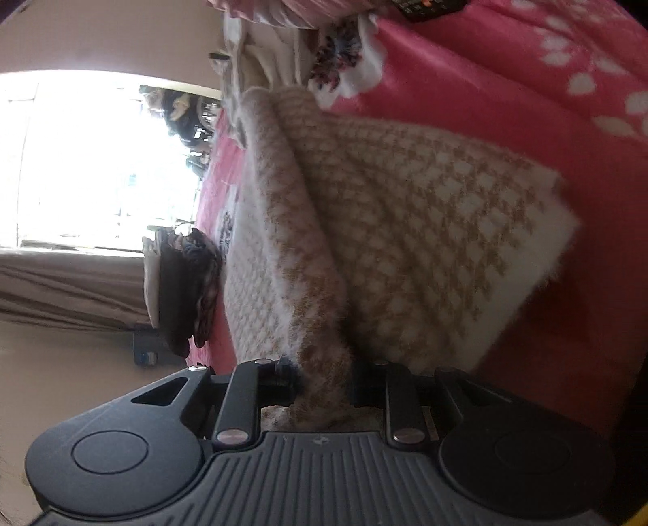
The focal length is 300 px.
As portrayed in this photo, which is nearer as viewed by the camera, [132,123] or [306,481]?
[306,481]

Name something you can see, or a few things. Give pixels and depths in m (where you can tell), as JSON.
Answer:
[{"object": "bright window", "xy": [93, 158]}, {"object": "fuzzy beige-and-white houndstooth sweater", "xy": [405, 211]}, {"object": "pink bedspread", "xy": [506, 81], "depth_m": 0.136}]

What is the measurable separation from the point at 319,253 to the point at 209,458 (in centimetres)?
9.4

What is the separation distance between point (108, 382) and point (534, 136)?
205.3 centimetres

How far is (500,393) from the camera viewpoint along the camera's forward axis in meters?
0.069

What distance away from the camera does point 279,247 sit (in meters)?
0.130

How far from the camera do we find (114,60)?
3.676ft

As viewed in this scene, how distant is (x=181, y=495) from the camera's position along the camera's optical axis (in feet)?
0.125

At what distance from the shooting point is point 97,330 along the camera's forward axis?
5.327ft

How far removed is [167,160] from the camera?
104.59 inches

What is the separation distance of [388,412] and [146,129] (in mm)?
3472

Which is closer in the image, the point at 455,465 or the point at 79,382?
the point at 455,465

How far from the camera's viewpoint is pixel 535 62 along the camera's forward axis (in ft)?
0.388

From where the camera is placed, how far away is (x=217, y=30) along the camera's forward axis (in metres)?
1.272

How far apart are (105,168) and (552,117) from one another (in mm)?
3499

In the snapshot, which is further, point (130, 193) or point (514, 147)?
point (130, 193)

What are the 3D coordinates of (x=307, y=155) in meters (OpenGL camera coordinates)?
(-0.009, 0.070, -0.163)

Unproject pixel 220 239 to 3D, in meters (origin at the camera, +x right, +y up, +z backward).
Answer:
(-0.245, 0.092, -0.699)
